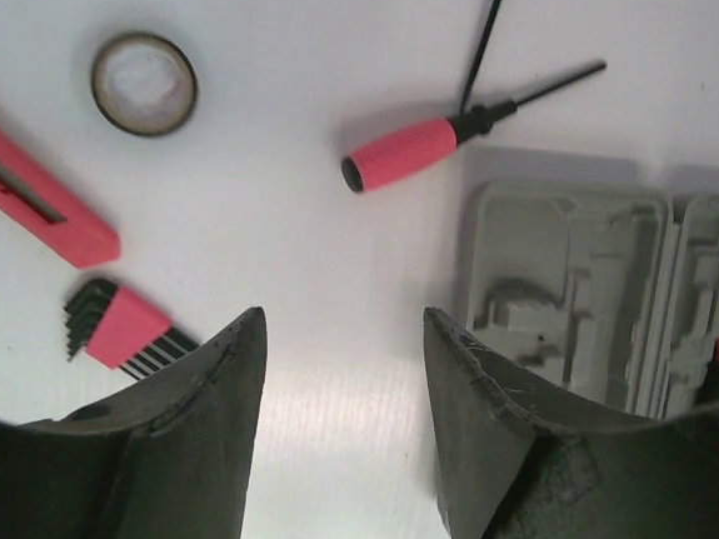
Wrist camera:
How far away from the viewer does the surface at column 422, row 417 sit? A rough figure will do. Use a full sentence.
Looking through the camera, the surface at column 422, row 417 is about 279 mm away.
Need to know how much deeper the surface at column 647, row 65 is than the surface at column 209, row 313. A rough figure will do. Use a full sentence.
From the camera, the surface at column 647, row 65 is more distant than the surface at column 209, row 313 by 39 mm.
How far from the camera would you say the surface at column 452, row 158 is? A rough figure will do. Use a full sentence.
The camera is separated from the surface at column 452, row 158 by 253 mm.
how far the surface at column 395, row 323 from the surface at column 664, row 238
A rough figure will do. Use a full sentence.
The distance separating the surface at column 395, row 323 and the surface at column 664, row 238 is roughly 159 mm.
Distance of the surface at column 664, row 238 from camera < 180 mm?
No.
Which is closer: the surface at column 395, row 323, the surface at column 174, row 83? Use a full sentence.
Between the surface at column 174, row 83 and the surface at column 395, row 323, the nearer to the camera turns out to be the surface at column 174, row 83.
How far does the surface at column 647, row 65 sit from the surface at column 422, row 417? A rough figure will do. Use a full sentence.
The distance of the surface at column 422, row 417 from the surface at column 647, row 65 is about 237 mm.
